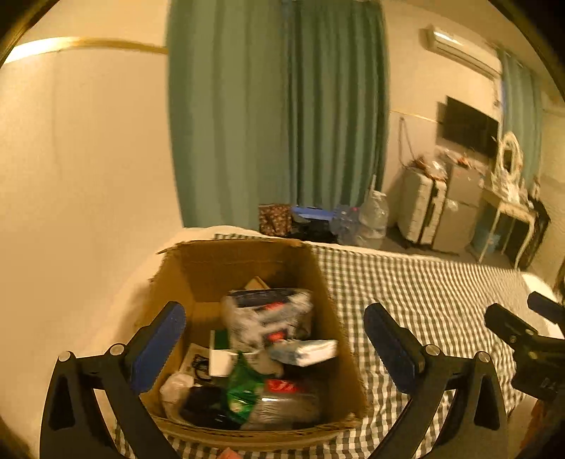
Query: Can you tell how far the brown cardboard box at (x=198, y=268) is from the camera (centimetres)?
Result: 34.3 centimetres
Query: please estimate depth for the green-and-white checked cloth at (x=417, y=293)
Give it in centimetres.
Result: 40.6 centimetres
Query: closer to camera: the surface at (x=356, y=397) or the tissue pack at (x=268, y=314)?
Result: the surface at (x=356, y=397)
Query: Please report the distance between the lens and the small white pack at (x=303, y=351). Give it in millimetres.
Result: 181 millimetres
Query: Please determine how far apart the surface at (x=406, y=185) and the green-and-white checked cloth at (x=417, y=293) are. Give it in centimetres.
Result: 157.7 centimetres
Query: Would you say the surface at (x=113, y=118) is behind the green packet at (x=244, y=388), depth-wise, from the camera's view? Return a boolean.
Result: true
